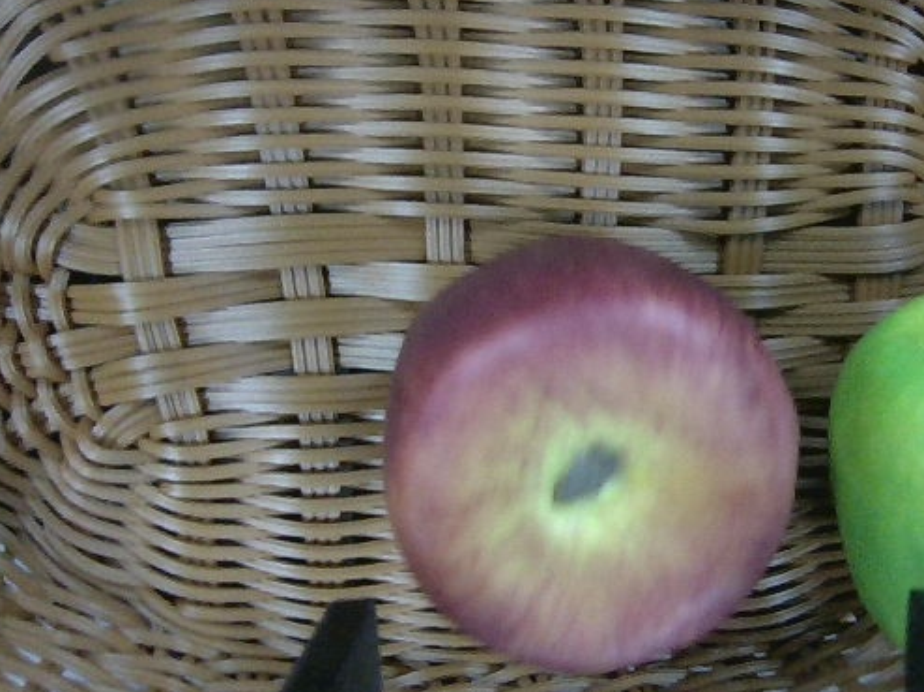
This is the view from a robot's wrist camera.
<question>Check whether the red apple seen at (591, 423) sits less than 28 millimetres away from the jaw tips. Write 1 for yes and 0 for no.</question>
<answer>0</answer>
